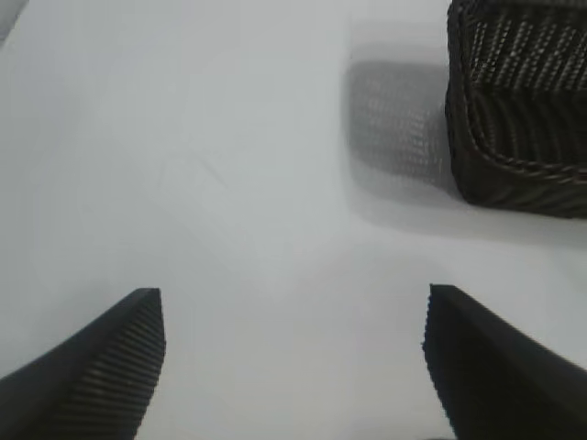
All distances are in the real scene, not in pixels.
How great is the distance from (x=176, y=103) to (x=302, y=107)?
123 mm

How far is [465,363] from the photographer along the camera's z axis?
0.10 meters

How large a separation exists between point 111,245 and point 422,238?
0.25 metres

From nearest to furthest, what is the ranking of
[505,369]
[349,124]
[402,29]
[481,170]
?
[505,369] < [481,170] < [349,124] < [402,29]

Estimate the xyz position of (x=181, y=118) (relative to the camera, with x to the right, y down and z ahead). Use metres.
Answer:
(-0.113, -0.086, 0.454)

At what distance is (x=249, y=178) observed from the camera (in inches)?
16.61

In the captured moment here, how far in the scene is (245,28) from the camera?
52.7 cm

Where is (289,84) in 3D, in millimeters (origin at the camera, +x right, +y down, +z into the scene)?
(-10, -127, 487)

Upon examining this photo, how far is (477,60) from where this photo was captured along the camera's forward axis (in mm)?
458

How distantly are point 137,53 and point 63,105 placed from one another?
0.10 metres

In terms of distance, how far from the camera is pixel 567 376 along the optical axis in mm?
80

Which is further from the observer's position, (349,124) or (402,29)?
(402,29)

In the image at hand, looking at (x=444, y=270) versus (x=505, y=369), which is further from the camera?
(x=444, y=270)

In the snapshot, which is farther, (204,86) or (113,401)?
(204,86)

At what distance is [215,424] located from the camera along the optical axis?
311 mm

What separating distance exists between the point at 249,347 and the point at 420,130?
0.875 feet

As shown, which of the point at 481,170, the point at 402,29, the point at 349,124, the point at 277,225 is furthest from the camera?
the point at 402,29

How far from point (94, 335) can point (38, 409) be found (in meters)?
0.03

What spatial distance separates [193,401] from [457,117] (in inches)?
10.95

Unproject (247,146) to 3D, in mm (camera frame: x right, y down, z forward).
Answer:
(-48, -58, 441)

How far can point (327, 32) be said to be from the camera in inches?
20.99

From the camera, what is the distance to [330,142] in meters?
0.45

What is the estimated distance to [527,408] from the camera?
0.08 metres
